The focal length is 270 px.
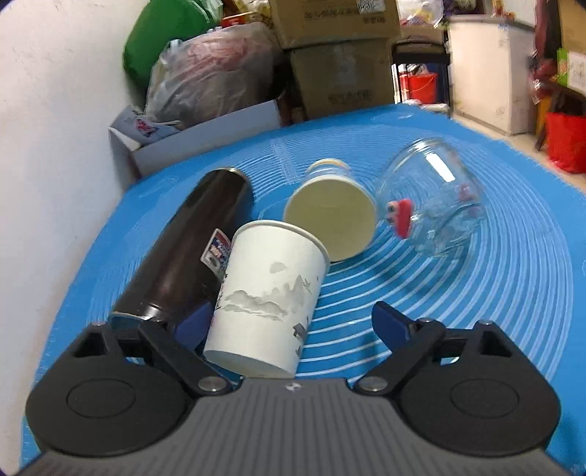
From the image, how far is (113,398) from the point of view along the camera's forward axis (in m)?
0.046

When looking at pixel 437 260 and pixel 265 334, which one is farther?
pixel 437 260

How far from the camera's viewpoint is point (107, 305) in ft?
0.777

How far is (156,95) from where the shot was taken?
0.559 m

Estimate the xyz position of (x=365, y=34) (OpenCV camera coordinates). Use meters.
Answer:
(0.150, -0.428, 0.435)

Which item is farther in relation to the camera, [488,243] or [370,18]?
[370,18]

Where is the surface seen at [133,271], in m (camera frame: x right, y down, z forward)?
(-0.183, 0.036, 0.273)

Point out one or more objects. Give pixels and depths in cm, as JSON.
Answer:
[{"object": "white paper cup", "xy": [267, 304], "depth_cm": 13.0}, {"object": "dark brown flask", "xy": [183, 256], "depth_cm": 16.7}]

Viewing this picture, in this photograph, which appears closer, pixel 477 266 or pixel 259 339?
pixel 259 339

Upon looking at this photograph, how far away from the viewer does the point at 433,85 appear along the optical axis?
1888 mm

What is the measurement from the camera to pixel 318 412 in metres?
0.051

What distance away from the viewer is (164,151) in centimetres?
55.4

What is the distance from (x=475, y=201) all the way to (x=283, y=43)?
0.506 metres

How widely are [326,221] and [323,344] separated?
0.282 ft

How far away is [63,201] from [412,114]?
66.2 cm

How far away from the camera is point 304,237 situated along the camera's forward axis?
0.517 feet

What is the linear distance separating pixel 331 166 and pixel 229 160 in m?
0.296

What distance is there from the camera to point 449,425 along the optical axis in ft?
0.132
